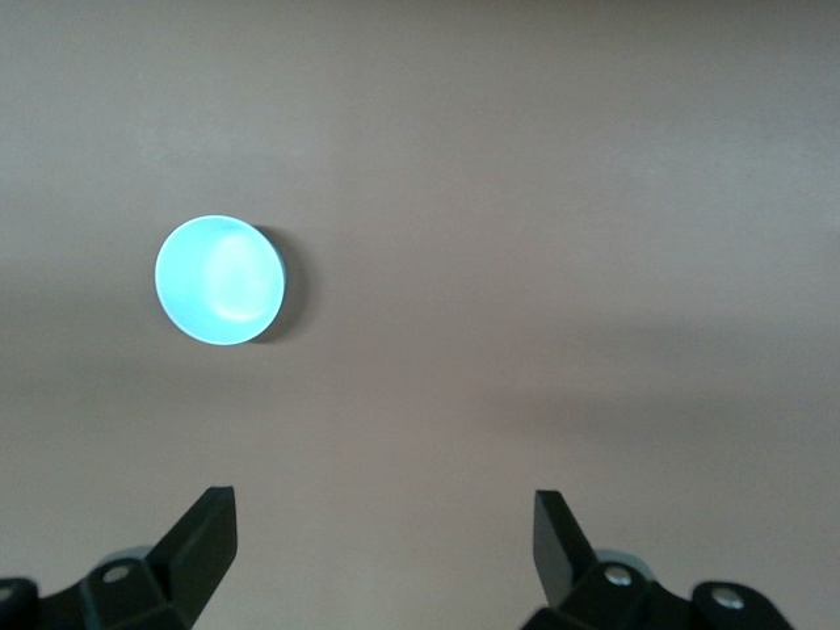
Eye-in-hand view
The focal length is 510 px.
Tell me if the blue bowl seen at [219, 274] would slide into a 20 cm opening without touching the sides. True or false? True.
